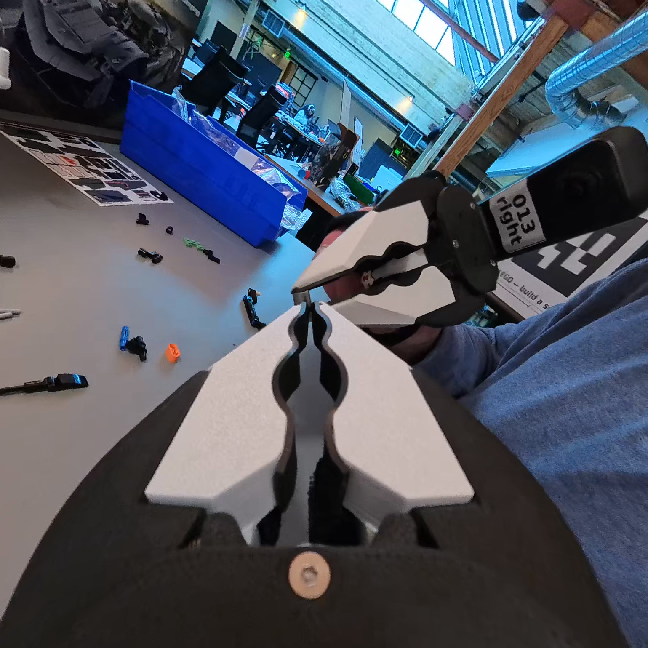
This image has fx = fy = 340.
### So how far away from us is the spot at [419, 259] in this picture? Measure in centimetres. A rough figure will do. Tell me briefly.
22 cm.

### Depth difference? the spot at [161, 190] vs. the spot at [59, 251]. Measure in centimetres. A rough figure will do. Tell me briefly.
Close to 24 cm.

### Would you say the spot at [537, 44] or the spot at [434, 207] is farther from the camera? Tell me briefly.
The spot at [537, 44] sits farther back.

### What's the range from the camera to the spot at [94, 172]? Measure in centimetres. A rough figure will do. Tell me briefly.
The spot at [94, 172] sits about 45 cm away.

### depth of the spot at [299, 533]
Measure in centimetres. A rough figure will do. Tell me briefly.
Its depth is about 23 cm.

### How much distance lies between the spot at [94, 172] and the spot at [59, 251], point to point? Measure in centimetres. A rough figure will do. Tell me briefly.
Around 22 cm, point to point.

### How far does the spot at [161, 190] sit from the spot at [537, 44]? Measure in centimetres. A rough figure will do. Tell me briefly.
Looks like 431 cm.

